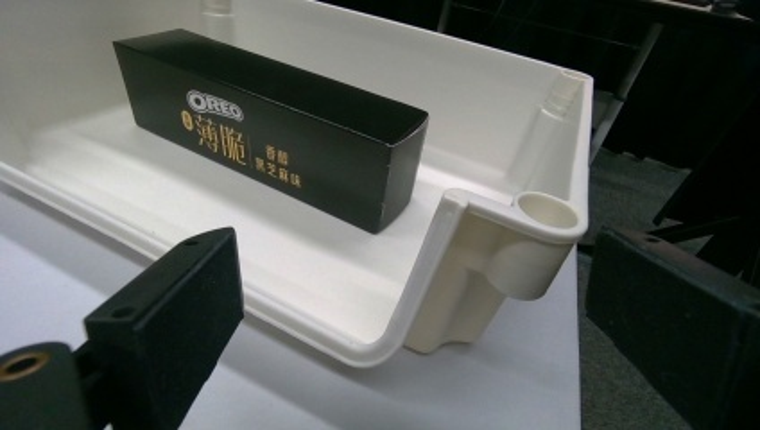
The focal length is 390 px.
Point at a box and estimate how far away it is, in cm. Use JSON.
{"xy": [269, 122], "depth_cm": 20.0}
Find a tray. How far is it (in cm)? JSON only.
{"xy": [465, 269], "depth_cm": 11.5}
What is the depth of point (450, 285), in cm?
12.2
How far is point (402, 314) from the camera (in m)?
0.11
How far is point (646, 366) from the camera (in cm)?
7.5
